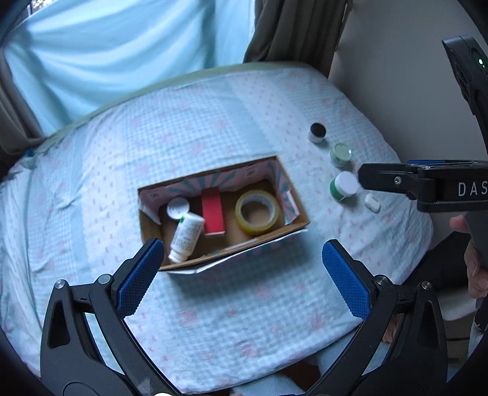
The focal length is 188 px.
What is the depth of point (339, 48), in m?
0.686
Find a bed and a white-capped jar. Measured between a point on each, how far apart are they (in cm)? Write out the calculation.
Bed: at (189, 146), depth ≈ 48.9 cm
White-capped jar: at (177, 207), depth ≈ 37.7 cm
Offset across the image ≈ 15.3 cm
Depth offset = 48.9 − 37.7 = 11.2 cm
Straight-line distance = √(offset across the image² + depth offset²) = √(15.3² + 11.2²) = 19.0 cm
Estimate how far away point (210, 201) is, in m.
0.391
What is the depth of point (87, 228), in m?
0.362
